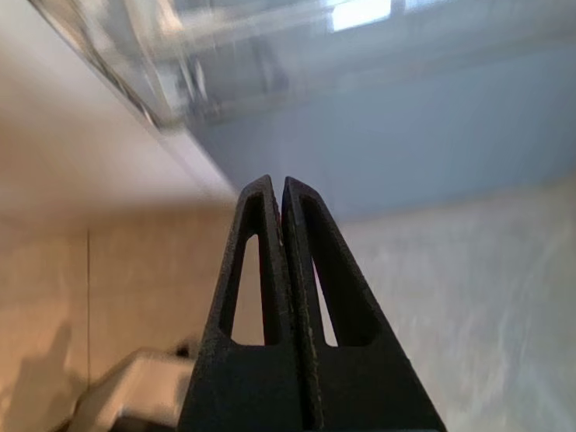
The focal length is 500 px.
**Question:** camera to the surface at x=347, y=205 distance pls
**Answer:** 97.2 cm

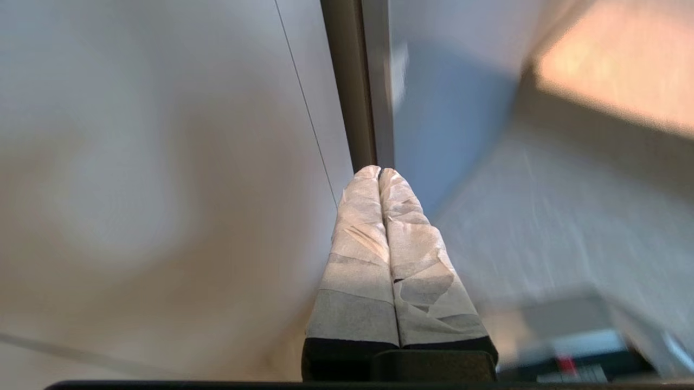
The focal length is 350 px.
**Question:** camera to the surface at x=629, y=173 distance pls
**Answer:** 108.3 cm

